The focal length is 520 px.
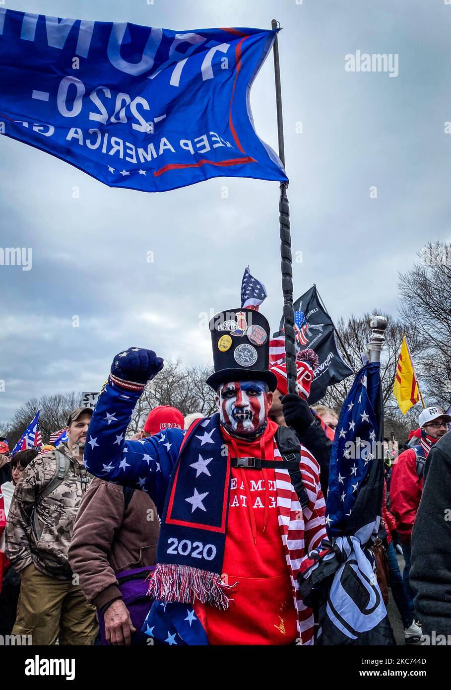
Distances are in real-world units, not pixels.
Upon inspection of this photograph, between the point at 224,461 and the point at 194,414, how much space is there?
101 inches

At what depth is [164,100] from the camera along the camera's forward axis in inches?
166

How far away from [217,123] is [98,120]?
36.9 inches

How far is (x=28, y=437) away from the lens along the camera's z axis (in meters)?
10.9

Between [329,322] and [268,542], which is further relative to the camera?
[329,322]

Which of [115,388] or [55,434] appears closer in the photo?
[115,388]

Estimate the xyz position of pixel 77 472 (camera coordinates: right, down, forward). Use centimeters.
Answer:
(-137, 117, 482)

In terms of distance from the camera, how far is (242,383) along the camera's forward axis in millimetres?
2771

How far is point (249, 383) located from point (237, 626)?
1146mm

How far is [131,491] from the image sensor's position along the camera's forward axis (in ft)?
10.5

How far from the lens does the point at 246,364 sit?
9.22 feet

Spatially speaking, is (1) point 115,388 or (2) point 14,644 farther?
(2) point 14,644

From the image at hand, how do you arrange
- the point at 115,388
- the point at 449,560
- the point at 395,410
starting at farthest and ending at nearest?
the point at 395,410 → the point at 115,388 → the point at 449,560

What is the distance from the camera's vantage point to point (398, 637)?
5762 mm

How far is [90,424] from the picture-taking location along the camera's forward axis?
2367mm

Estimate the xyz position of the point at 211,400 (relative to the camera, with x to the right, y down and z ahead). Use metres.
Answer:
(-1.23, 4.93, 46.06)

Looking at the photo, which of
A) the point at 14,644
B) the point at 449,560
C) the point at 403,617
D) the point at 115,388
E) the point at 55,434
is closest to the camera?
the point at 449,560

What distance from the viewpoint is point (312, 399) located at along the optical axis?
239 inches

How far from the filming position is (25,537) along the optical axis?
4.51m

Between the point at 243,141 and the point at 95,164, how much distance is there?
3.85 ft

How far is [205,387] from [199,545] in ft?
146

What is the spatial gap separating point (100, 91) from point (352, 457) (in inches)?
133

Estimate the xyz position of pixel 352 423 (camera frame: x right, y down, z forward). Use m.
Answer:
(0.63, 0.39, 2.59)
